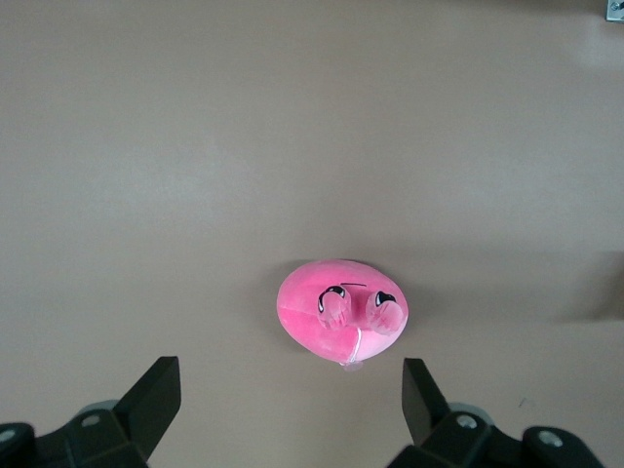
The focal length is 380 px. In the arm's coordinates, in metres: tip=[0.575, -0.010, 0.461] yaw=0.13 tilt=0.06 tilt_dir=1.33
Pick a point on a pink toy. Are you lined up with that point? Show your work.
Pink toy: pixel (342, 309)
Where the gripper would land: (303, 270)
Offset right in the image ≈ 0.046 m
Offset up in the image ≈ -0.031 m
Image right, in the arm's axes = (cos(yaw), sin(yaw)) = (cos(0.13), sin(0.13)) = (0.992, 0.130)
Image up, in the arm's axes = (-sin(yaw), cos(yaw)) = (-0.130, 0.992)
Move = offset right * image right + offset up * image up = 0.046 * (0.992, 0.130) + (-0.031) * (-0.130, 0.992) = (0.050, -0.025) m
New position = tip + move = (0.575, -0.010) + (0.050, -0.025) = (0.625, -0.035) m
Length of the move = sqrt(0.050^2 + (-0.025)^2) = 0.056 m
Lined up (within 0.02 m)? 0.056 >= 0.02, so no
